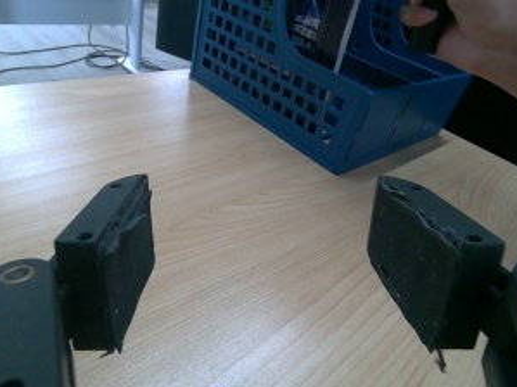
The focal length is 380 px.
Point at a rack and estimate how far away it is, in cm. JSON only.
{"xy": [279, 94], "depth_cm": 40.5}
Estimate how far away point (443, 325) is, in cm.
7.9
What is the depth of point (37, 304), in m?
0.063
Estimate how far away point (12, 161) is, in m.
0.296
